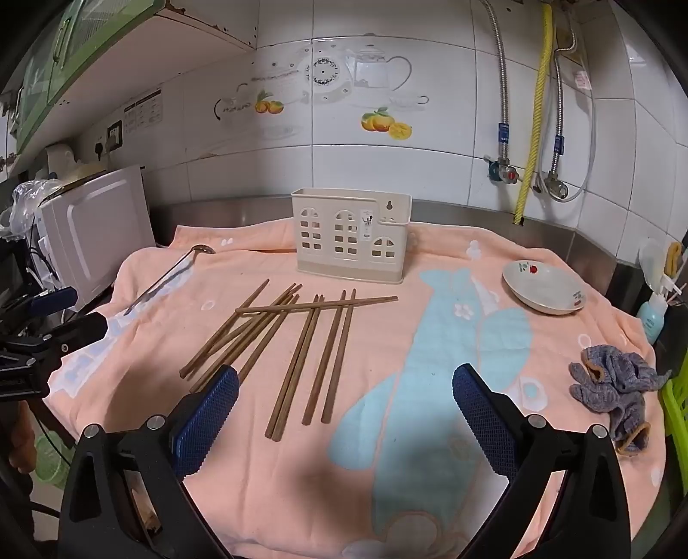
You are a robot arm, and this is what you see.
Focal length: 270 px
[request] Checking: how far is pixel x=431, y=131 from my camera right now?
[1] 71.9 cm [2] 42.9 cm
[reply] [2]
[request] Give the depth of pixel x=291, y=113 relative to the camera.
[1] 96.3 cm [2] 44.3 cm [3] 20.4 cm [4] 209.1 cm
[reply] [2]
[request] checking depth order, pixel x=418, y=389 or pixel x=471, y=379 nearer the camera?
[1] pixel x=471, y=379 [2] pixel x=418, y=389
[reply] [1]
[request] Could you estimate how far pixel x=438, y=356 is from the camera?
[1] 57.2 cm [2] 30.0 cm
[reply] [2]
[request] Would you say pixel x=372, y=107 lies more than 70 cm from where the camera is?
[1] Yes [2] No
[reply] [2]
[request] What distance is pixel x=379, y=173 from the camera at?
[1] 74.5 cm [2] 32.6 cm [3] 49.3 cm
[reply] [3]
